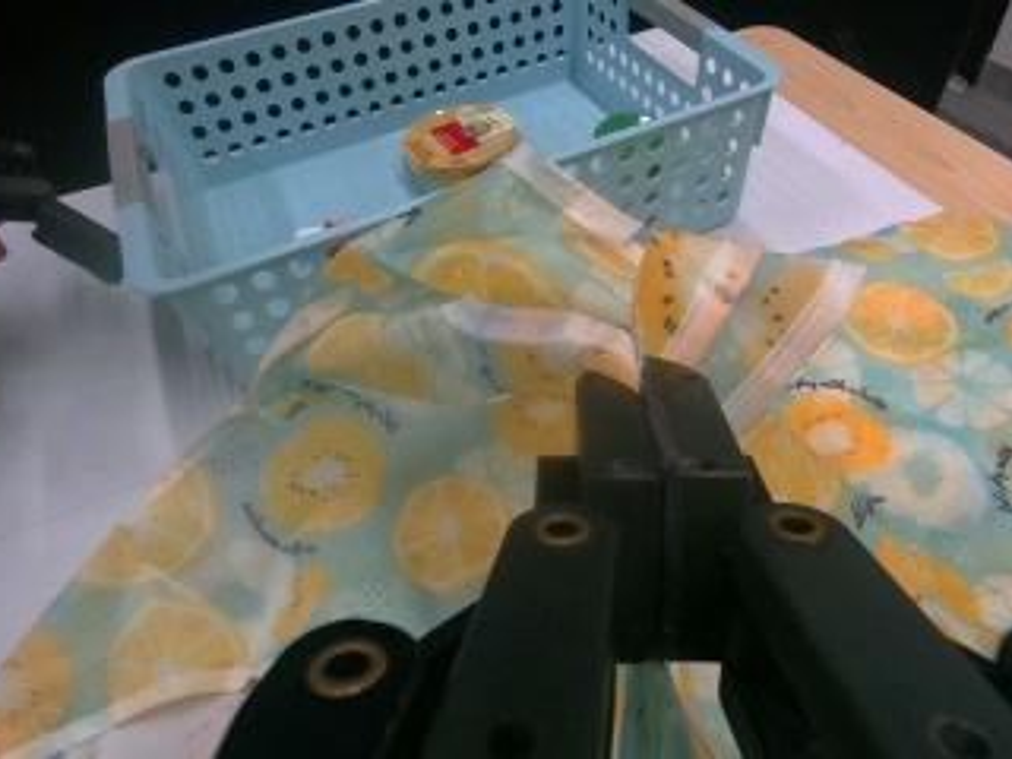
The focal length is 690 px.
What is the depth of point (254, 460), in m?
0.26
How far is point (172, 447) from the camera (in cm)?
30.5
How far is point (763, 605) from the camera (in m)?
0.07
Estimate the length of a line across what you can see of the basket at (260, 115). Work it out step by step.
True size ≈ 29.0 cm
Edge pixels: (122, 237), (775, 73)
Apparent size = √((775 − 122)² + (237 − 73)²) = 673 px
